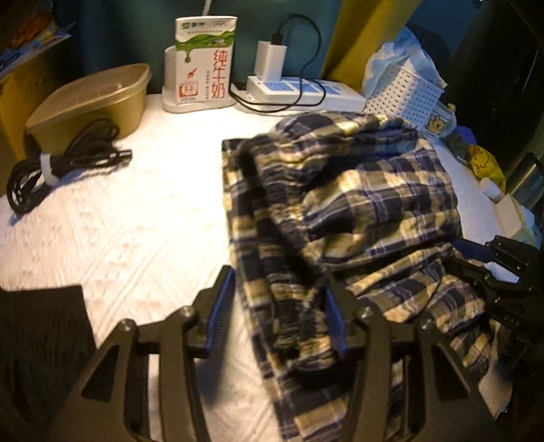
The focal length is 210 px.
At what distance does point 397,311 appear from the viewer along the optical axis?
9.9 cm

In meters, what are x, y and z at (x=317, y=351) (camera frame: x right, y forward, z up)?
(0.022, 0.086, -0.063)

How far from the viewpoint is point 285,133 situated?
0.126 meters

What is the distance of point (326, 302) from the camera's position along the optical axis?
0.307 ft

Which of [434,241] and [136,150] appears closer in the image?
[434,241]

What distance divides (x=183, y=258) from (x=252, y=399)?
0.312 feet

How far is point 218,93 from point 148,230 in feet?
0.593

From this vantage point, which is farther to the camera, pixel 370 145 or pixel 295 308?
pixel 370 145

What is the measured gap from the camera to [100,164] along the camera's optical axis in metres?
0.146

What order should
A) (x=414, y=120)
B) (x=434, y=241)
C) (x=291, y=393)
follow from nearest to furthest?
1. (x=291, y=393)
2. (x=434, y=241)
3. (x=414, y=120)

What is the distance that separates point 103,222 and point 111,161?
66 millimetres

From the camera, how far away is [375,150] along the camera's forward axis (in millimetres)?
140

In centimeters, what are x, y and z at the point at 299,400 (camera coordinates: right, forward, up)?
(1.4, 7.8, -9.1)

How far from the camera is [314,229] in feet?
0.366

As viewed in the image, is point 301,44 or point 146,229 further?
point 301,44

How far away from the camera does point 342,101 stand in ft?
0.896

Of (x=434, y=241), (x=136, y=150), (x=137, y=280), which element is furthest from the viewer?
(x=136, y=150)

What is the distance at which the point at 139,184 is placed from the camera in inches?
5.84

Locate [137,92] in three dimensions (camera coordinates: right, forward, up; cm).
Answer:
(-13.6, 15.3, 13.0)

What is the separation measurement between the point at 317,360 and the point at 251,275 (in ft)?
0.193

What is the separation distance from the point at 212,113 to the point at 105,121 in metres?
0.127

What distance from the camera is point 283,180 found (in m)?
0.116

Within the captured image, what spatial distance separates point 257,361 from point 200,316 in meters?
0.049
